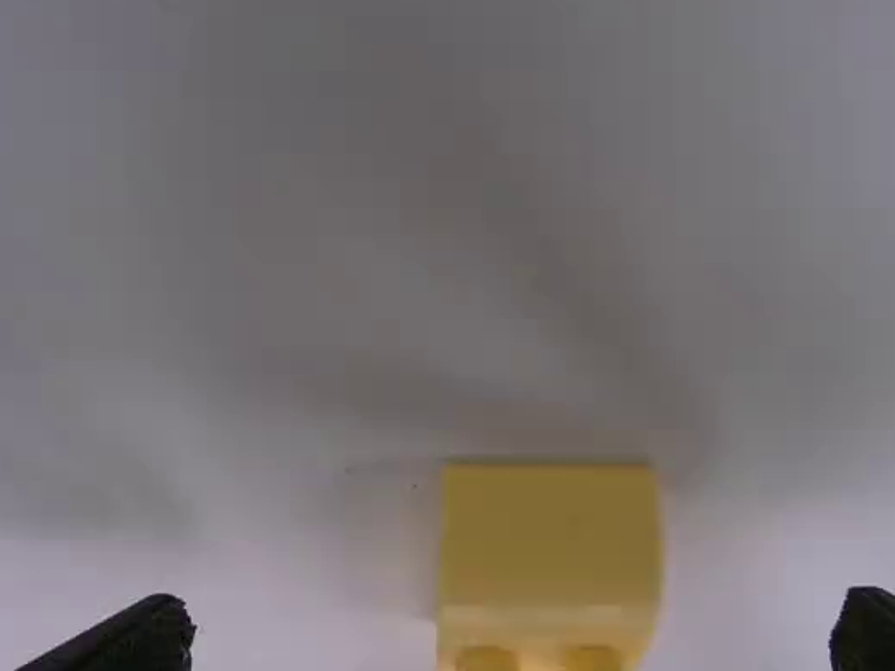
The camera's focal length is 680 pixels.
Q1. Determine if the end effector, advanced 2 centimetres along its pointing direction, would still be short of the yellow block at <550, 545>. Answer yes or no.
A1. no

